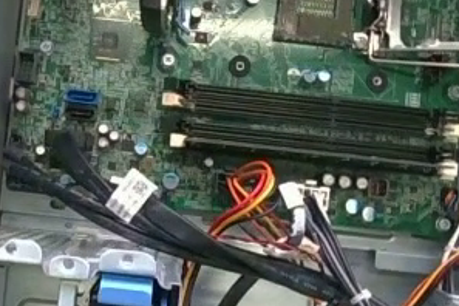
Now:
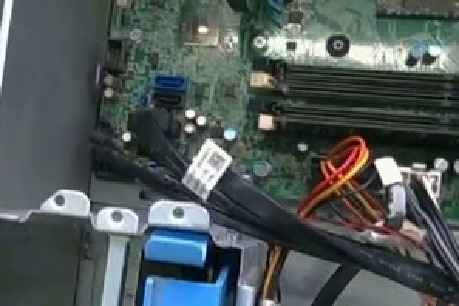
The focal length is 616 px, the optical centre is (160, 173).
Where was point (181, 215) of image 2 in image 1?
[130, 261]
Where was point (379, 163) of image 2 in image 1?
[283, 187]
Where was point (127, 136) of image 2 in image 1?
[40, 150]
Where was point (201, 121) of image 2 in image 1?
[114, 136]
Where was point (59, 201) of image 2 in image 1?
[10, 250]
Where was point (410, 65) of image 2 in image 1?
[302, 87]
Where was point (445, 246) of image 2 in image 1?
[336, 259]
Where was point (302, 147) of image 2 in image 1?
[208, 162]
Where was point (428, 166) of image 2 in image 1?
[318, 181]
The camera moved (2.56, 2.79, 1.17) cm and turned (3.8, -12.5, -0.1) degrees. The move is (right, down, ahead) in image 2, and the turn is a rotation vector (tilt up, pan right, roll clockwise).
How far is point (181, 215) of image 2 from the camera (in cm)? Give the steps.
In image 1: (130, 261)
Lens distortion: small
With the camera's turn undone = (130, 261) rotated by (-3.8, 12.5, 0.1) degrees = (266, 305)
Disparity in y = 305 − 215 = 90 px
Pixels from centre = 305 − 173 = 132 px
Depth = (focal length × move down − pixels from centre × move ahead) ÷ disparity = (616 × 2.79 − 132 × 1.17) ÷ 90 = (1718.64 − 154.44) ÷ 90 = 1564.2 ÷ 90 = 17.4 cm
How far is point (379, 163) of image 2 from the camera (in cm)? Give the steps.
In image 1: (283, 187)
Lens distortion: small
With the camera's turn undone = (283, 187) rotated by (-3.8, 12.5, 0.1) degrees = (432, 231)
Disparity in y = 231 − 163 = 68 px
Pixels from centre = 231 − 173 = 58 px
Depth = (focal length × move down − pixels from centre × move ahead) ÷ disparity = (616 × 2.79 − 58 × 1.17) ÷ 68 = (1718.64 − 67.86) ÷ 68 = 1650.78 ÷ 68 = 24.3 cm
